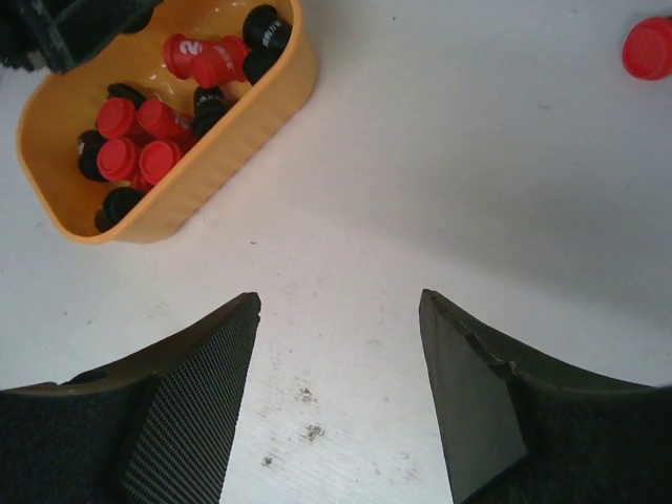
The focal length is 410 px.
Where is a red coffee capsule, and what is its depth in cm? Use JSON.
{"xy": [217, 65], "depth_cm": 31.6}
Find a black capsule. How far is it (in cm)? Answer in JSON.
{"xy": [265, 30], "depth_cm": 31.9}
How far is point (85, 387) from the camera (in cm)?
6.4
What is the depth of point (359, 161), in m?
0.311
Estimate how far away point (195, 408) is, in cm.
9.1
